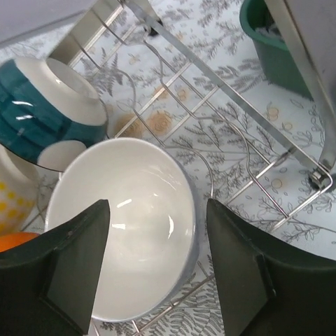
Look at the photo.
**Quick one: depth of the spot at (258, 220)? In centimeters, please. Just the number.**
25

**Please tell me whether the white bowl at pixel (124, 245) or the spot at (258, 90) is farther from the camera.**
spot at (258, 90)

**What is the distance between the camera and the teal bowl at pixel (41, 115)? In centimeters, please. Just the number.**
21

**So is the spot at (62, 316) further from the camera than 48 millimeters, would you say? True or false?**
True.

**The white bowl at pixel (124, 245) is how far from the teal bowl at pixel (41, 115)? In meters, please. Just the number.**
0.12

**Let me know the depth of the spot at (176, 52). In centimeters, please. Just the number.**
32

